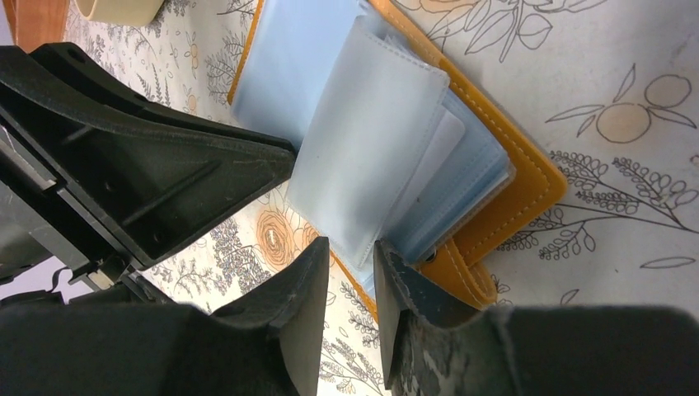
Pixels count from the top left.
Q1. The spot at pixel x=210, y=215 and the spot at pixel x=362, y=87: which one is nearer to the camera?
A1. the spot at pixel x=362, y=87

Q2. Where along the depth axis is the spot at pixel x=632, y=84, counting from the camera (centimeters)?
A2. 9.1 centimeters

Q3. Which is closer to where the photo was taken from, the spot at pixel x=358, y=120 or the spot at pixel x=560, y=136?
A3. the spot at pixel x=560, y=136

Q4. What's the camera depth reading for the spot at pixel x=456, y=235 (centimeters)?
A4. 12.7 centimeters

Q5. Tell me the distance between the camera and the spot at pixel x=153, y=238. Give it in centimeters.
A5. 16.2 centimeters

Q6. Estimate, in the real 3D scene, the distance from the spot at pixel x=153, y=238 to the spot at pixel x=632, y=84. Give it in centimeters.
A6. 18.4 centimeters

Q7. How far would I have to move to get from the spot at pixel x=362, y=87 to the spot at pixel x=560, y=136 in a straight line (centimeters)?
A7. 6.8 centimeters

